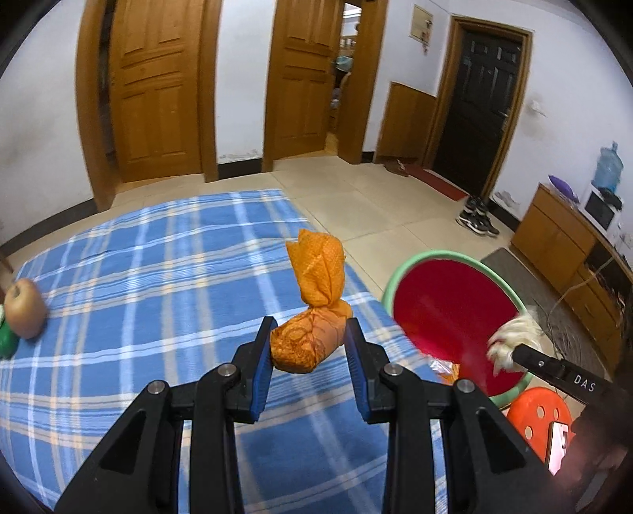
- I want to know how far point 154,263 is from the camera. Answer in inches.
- Approx. 10 in.
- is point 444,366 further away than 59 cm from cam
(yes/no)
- No.
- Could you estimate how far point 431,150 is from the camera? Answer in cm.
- Approx. 238 cm.
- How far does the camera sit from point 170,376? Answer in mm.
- Approx. 157 mm.
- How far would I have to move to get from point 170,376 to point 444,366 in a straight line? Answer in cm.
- Approx. 46 cm.
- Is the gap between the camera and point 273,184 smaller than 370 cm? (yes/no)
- Yes.
